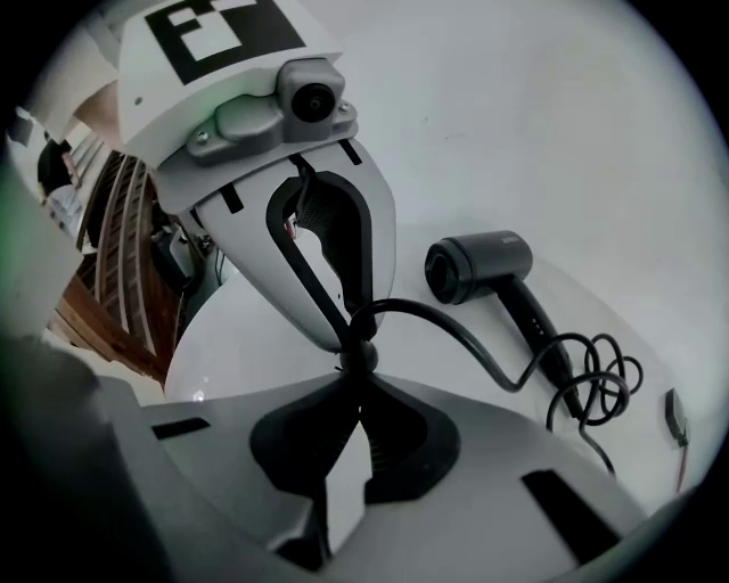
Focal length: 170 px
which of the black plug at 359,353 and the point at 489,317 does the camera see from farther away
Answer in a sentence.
Of the black plug at 359,353 and the point at 489,317, the one sitting further away is the point at 489,317.

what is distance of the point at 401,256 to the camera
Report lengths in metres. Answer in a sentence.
The point at 401,256 has a depth from the camera of 0.28 m.

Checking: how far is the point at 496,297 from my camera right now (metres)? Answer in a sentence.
Along the camera's viewing axis, the point at 496,297 is 0.19 m out.

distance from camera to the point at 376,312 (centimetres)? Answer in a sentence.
The point at 376,312 lies at roughly 9 cm from the camera.

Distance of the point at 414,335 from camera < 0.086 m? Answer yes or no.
no

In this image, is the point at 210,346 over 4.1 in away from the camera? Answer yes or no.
yes

